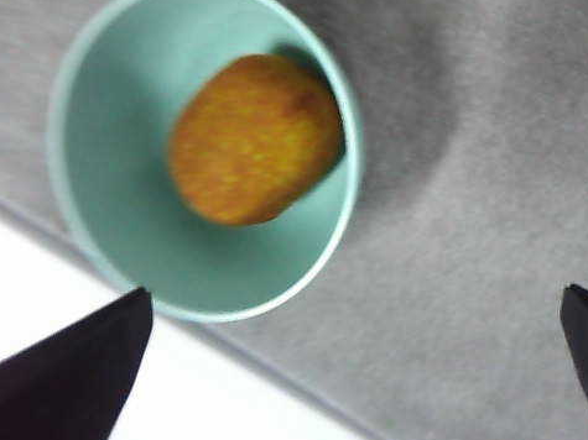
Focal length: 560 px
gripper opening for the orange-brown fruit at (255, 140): 7 centimetres
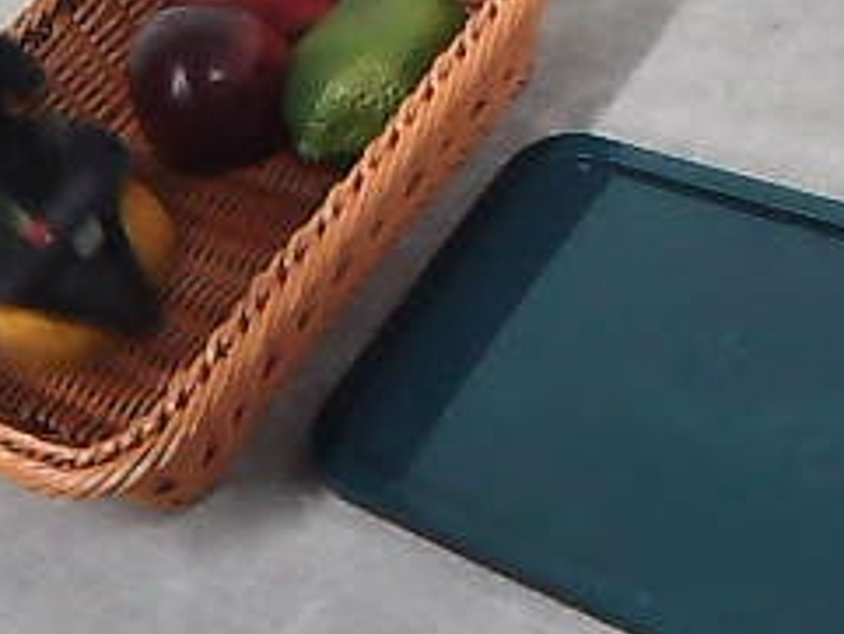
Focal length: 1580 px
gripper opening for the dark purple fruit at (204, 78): 5 centimetres
